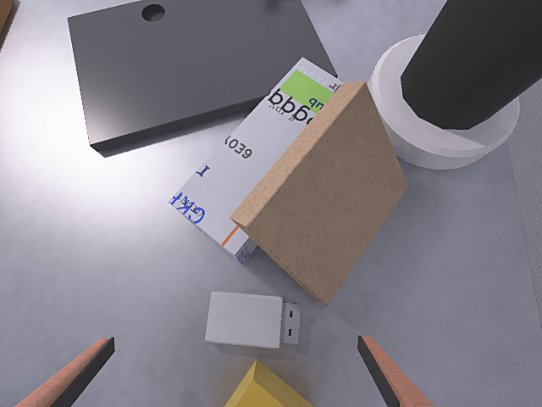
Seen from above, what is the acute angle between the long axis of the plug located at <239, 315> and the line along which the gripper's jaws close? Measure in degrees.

approx. 5 deg

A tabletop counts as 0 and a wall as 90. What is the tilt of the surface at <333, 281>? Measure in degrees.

approx. 46 deg

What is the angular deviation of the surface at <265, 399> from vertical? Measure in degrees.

approx. 90 deg

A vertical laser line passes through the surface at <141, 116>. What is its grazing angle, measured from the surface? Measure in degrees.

approx. 90 deg

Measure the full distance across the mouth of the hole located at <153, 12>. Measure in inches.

approx. 0.7 in

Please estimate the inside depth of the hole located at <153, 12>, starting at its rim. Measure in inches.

approx. 0.2 in

